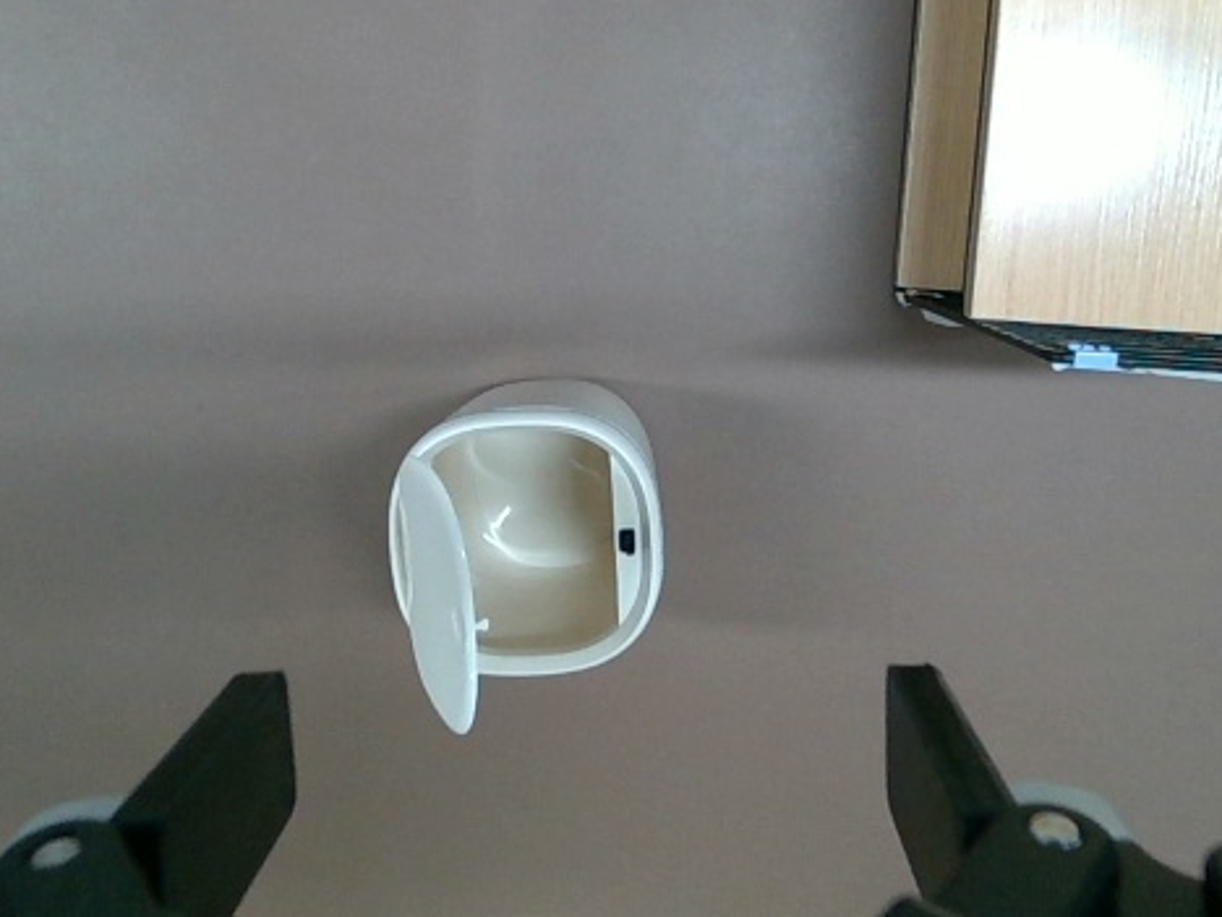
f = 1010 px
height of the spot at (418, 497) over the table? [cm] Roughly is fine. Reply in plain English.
Its height is 14 centimeters.
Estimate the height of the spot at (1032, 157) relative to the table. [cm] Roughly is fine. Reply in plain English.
It's 16 centimeters up.
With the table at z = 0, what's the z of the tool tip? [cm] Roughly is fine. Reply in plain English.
I'd estimate 46 centimeters.
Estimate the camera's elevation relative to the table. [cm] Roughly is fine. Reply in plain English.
The camera is at 61 centimeters.
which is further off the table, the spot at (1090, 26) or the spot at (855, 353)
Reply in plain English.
It's the spot at (1090, 26).
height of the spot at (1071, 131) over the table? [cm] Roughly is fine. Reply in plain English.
Its height is 16 centimeters.
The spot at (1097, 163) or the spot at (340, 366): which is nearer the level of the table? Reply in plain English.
The spot at (340, 366) is lower.
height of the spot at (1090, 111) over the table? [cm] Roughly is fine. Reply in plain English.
Its height is 16 centimeters.
